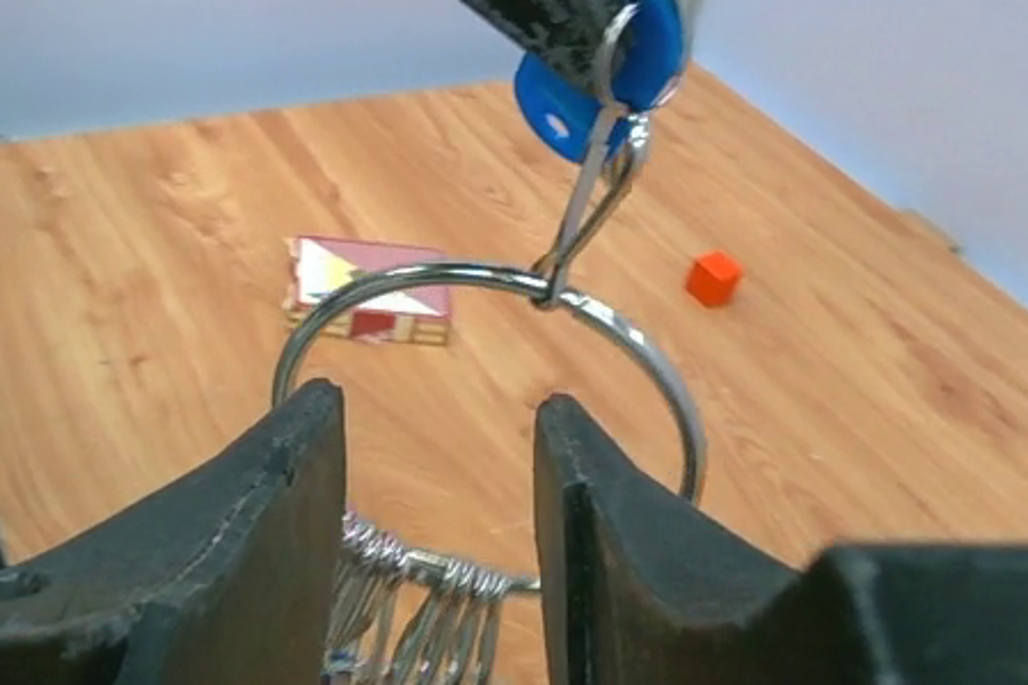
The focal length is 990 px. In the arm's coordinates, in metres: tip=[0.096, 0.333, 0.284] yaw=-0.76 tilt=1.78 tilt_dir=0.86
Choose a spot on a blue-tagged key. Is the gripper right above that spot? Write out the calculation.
Blue-tagged key: at (653, 35)
Spot straight below the gripper: below the image
Gap right in the image ≈ 0.020 m
Gap up in the image ≈ 0.021 m
Image right, in the arm's axes = (cos(yaw), sin(yaw)) = (cos(-0.76), sin(-0.76)) = (0.725, -0.689)
Image up, in the arm's axes = (-sin(yaw), cos(yaw)) = (0.689, 0.725)
Move = gap right × image right + gap up × image up = 0.020 × (0.725, -0.689) + 0.021 × (0.689, 0.725) = (0.029, 0.001) m
Goal = tip + move = (0.096, 0.333) + (0.029, 0.001) = (0.125, 0.334) m
Distance to move = √(0.029² + 0.001²) = 0.029 m
Lined up (within 0.02 m)? 0.029 ≥ 0.02, so no
